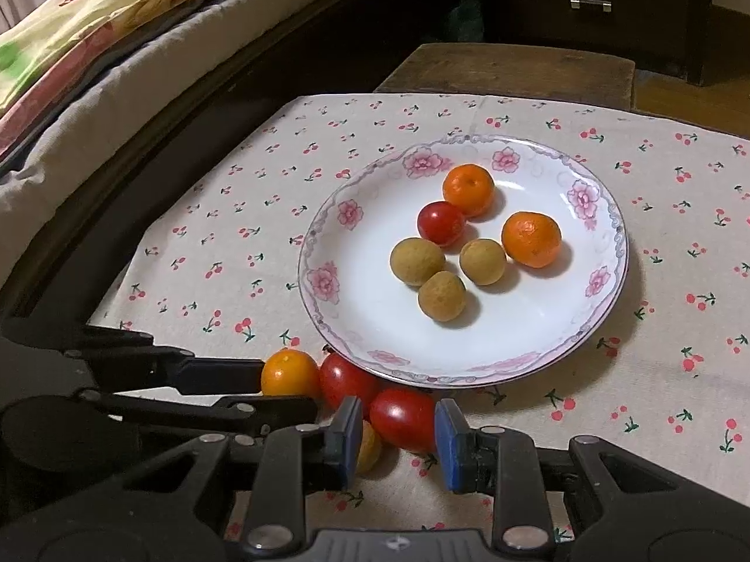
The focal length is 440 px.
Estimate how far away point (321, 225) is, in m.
0.267
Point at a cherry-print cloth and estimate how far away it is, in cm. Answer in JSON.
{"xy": [722, 369], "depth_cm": 18.1}
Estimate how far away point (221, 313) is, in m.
0.288
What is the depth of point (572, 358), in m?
0.211
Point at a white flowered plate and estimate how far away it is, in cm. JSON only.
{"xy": [514, 326], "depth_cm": 22.5}
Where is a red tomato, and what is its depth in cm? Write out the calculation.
Location: (439, 221)
Edges: (420, 212), (462, 233)
Apparent span = √((462 - 420)² + (233 - 212)²) = 47 px
Actual span ≈ 2.8 cm
Depth = focal length × actual span / apparent span = 440 × 2.8 / 47 = 26.2 cm
